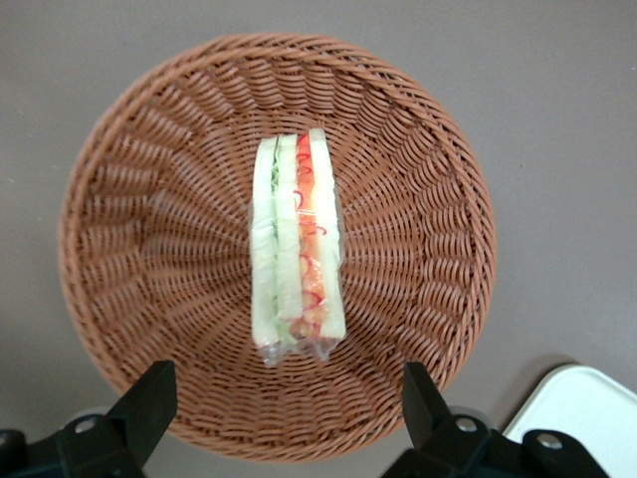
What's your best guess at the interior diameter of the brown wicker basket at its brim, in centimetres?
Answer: about 27.5 cm
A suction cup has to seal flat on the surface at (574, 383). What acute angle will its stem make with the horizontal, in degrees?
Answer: about 86 deg
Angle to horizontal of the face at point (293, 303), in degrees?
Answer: about 23 deg
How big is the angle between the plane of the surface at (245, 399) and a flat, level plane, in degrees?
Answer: about 54 deg
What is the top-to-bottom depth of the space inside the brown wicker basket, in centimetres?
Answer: about 4.6 cm
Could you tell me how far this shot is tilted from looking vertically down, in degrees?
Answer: about 6 deg
